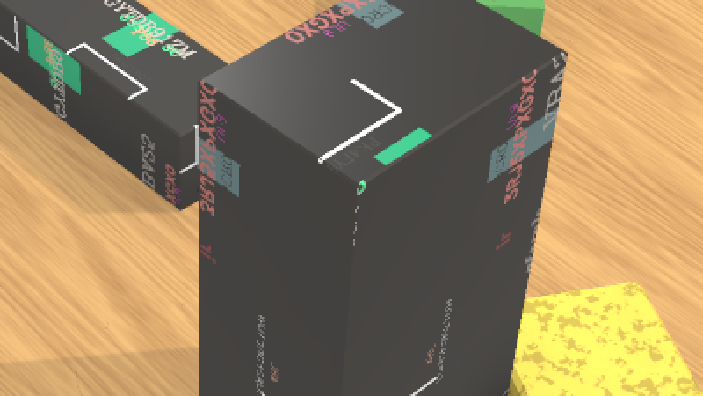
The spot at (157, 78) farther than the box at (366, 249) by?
8.5 inches

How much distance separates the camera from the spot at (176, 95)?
28.0 inches

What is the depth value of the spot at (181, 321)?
26.5 inches

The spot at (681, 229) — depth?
28.7 inches

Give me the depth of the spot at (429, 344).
22.2 inches

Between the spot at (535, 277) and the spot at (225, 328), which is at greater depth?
the spot at (535, 277)

